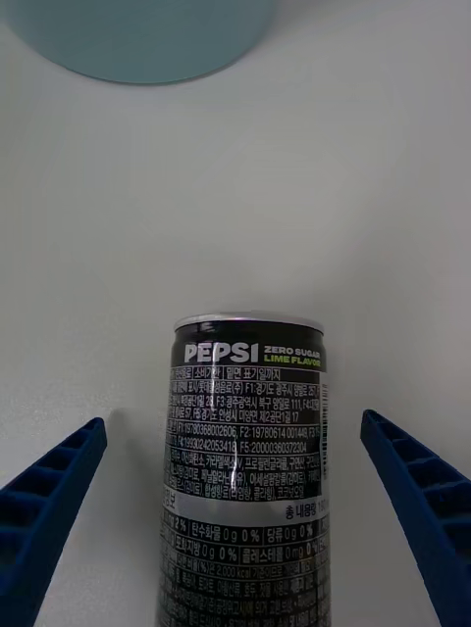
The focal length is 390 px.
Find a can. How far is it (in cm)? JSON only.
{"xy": [249, 460], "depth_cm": 10.1}
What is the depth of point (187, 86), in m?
0.187
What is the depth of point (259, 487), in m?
0.100
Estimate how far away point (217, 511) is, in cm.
10.0
